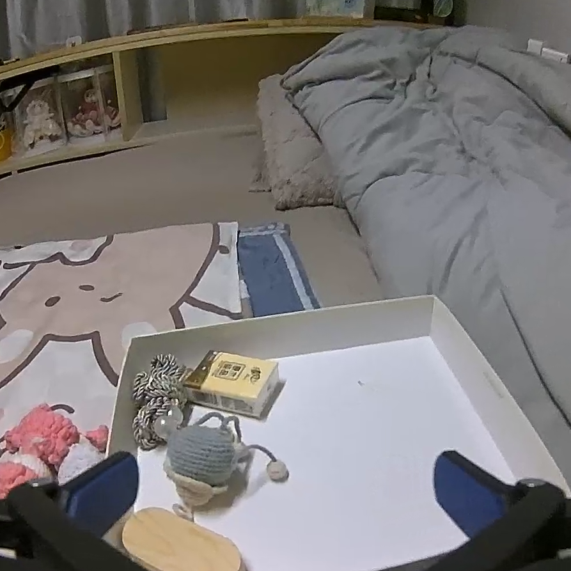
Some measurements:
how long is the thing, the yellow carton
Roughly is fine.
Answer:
84 mm
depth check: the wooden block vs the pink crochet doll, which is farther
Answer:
The pink crochet doll
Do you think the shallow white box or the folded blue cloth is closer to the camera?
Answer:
The shallow white box
